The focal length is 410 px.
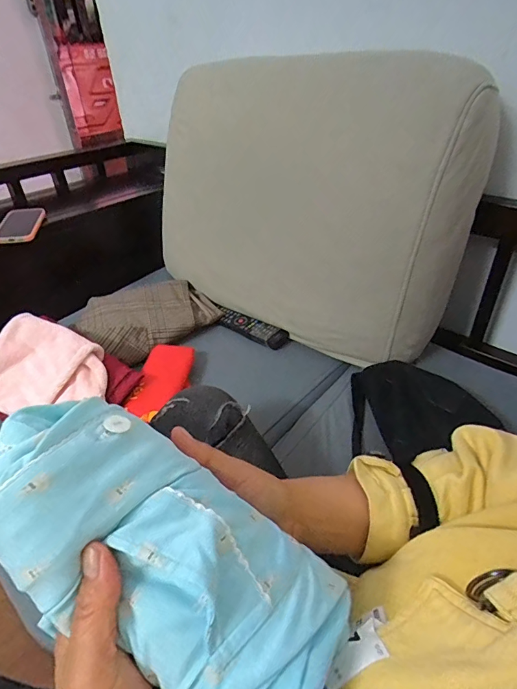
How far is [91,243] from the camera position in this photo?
993 mm

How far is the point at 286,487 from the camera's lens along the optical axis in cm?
31.5

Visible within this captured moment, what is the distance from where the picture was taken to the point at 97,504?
21.6 cm

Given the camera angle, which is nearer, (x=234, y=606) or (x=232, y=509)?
(x=234, y=606)

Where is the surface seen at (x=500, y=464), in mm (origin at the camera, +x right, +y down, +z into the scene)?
(202, 100, 346)

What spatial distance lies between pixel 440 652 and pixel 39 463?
231 millimetres

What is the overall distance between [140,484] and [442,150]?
576mm

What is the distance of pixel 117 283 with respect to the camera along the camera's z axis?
104.5cm

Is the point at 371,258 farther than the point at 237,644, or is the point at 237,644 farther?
the point at 371,258

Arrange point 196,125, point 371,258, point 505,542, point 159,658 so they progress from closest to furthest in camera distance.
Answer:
point 159,658 → point 505,542 → point 371,258 → point 196,125

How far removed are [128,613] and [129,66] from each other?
1562 mm

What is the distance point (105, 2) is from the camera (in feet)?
4.110

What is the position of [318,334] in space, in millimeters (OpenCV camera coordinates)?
(118, -20, 819)

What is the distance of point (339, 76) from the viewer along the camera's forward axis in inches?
26.92

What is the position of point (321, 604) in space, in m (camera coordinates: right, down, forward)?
(0.035, 0.144, 0.229)

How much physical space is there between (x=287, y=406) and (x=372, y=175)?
41.7 cm

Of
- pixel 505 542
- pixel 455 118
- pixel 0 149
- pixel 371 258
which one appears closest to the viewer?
pixel 505 542

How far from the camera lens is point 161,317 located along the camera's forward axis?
0.916m

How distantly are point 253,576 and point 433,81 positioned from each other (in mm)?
623

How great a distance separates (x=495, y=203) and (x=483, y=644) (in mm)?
691

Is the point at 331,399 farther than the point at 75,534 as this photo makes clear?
Yes

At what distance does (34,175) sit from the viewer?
126.6cm

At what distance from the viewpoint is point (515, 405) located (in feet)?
2.270
